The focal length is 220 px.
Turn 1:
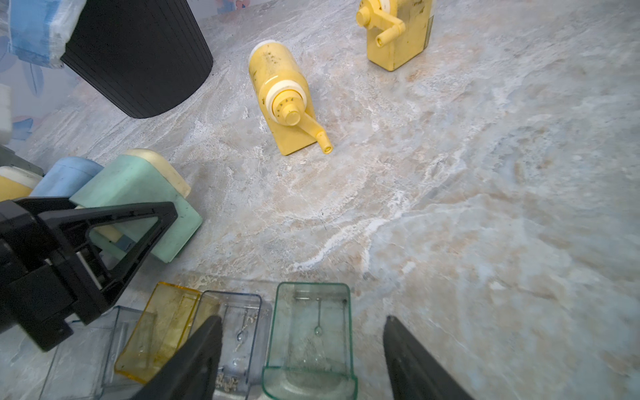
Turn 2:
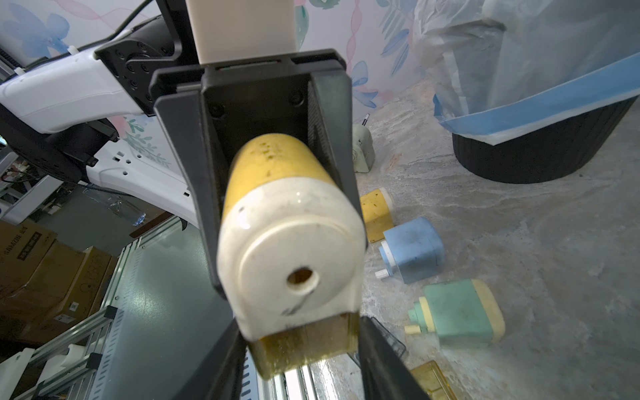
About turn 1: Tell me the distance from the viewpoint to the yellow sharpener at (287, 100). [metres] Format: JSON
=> {"answer_m": 0.185}
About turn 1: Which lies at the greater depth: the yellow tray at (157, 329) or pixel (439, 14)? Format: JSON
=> {"answer": "pixel (439, 14)"}
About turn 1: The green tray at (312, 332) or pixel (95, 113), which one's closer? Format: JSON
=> {"answer": "green tray at (312, 332)"}
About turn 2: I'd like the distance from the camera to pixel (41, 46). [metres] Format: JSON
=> {"answer_m": 0.440}
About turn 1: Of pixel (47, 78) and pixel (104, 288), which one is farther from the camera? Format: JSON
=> {"answer": "pixel (47, 78)"}
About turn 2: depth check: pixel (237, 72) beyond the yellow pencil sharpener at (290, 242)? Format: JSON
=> {"answer": true}
